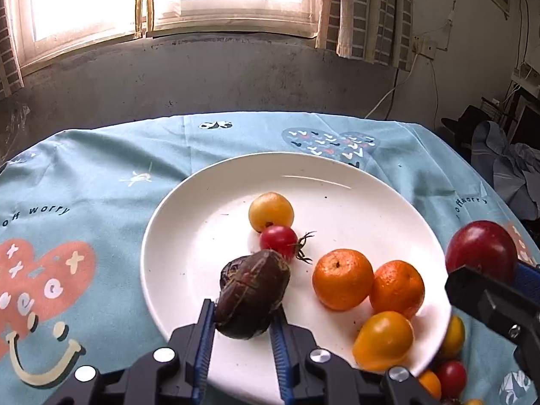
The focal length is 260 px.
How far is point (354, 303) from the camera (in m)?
0.168
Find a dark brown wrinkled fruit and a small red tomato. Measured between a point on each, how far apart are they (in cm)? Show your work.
Dark brown wrinkled fruit: at (254, 295), depth ≈ 9.9 cm
Small red tomato: at (278, 241), depth ≈ 19.9 cm
Difference in the image plane ≈ 3.1 cm
Depth difference = 19.9 - 9.9 = 10.0 cm
Total distance = sqrt(difference in the image plane^2 + depth difference^2) = sqrt(3.1^2 + 10.0^2) = 10.5 cm
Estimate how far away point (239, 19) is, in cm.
61.9
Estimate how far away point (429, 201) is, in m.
0.272
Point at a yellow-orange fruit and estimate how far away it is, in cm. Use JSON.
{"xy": [384, 340], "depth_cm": 13.5}
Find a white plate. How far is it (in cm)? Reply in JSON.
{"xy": [177, 241], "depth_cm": 21.6}
